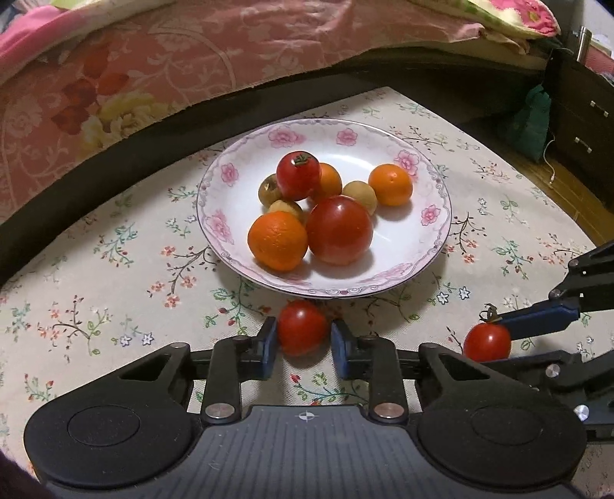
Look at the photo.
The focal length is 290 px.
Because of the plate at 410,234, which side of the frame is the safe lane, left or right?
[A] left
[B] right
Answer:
[A] left
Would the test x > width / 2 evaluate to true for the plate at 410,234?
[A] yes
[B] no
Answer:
[A] yes
